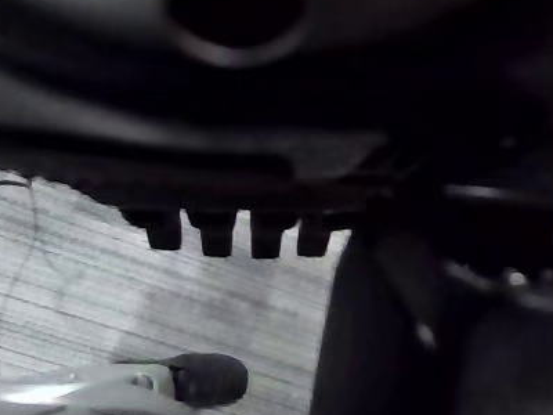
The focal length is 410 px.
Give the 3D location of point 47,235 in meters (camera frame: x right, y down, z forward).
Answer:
(-0.336, 0.042, 0.586)

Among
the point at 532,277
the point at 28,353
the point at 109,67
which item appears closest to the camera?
the point at 109,67

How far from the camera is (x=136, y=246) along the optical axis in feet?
2.017

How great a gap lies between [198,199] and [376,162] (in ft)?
0.125

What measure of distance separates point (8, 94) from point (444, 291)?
68 mm

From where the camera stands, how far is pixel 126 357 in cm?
57.5

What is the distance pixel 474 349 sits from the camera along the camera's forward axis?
0.214 ft

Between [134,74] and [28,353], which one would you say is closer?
[134,74]

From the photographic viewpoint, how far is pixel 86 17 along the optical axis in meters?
0.046

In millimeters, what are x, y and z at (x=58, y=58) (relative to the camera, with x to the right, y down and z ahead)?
(-25, -17, 49)

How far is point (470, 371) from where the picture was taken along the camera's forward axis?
2.54 inches

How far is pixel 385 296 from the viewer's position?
0.216 feet

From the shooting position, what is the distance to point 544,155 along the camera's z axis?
66 mm

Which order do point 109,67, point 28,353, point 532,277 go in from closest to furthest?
1. point 109,67
2. point 532,277
3. point 28,353

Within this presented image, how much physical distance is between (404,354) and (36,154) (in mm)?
65

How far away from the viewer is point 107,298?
23.12 inches

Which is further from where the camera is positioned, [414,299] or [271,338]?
[271,338]

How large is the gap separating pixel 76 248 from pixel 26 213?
8.5 centimetres

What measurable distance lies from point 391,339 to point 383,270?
11 millimetres

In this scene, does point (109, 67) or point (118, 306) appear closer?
point (109, 67)

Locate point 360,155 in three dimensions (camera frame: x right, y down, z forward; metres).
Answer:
(0.012, -0.007, 0.064)

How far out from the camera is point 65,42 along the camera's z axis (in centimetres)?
4.7

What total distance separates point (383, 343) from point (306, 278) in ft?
2.032
